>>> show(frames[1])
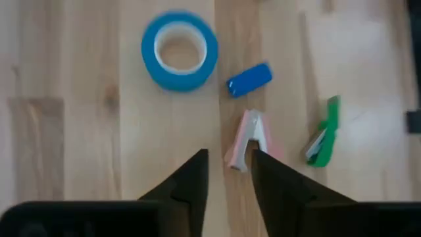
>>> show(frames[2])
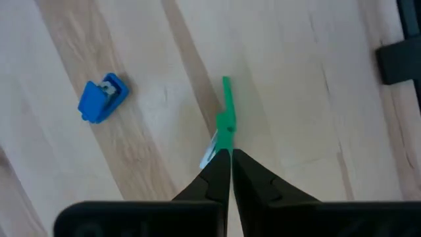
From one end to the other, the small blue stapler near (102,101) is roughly 0.040 m.
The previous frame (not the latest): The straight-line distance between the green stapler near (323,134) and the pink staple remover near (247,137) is 0.077 m.
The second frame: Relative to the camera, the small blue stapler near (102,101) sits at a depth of 0.140 m.
